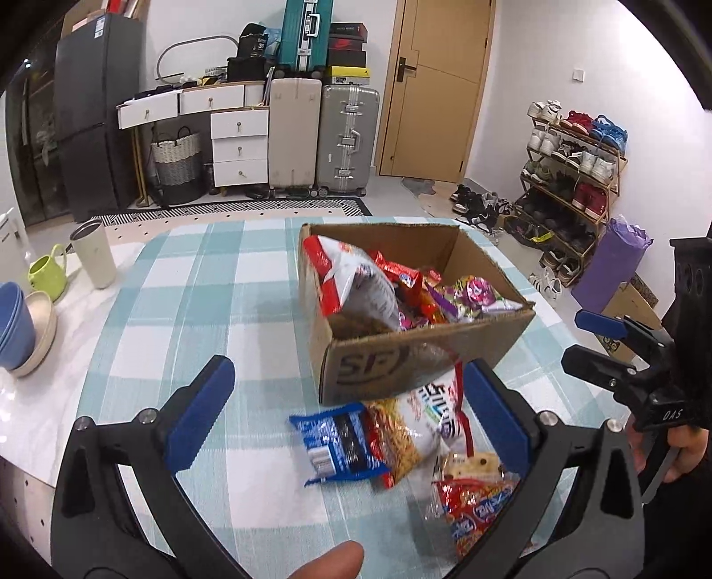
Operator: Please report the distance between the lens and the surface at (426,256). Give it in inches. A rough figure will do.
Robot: Its depth is about 17 in.
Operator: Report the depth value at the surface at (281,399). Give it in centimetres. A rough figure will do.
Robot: 30 cm, roughly.
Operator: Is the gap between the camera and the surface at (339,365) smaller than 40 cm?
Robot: yes
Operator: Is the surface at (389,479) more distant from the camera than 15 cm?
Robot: yes
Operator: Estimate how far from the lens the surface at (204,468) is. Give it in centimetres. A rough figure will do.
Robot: I'd say 21 cm.
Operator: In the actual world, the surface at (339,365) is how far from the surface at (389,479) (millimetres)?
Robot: I'd say 131 mm.
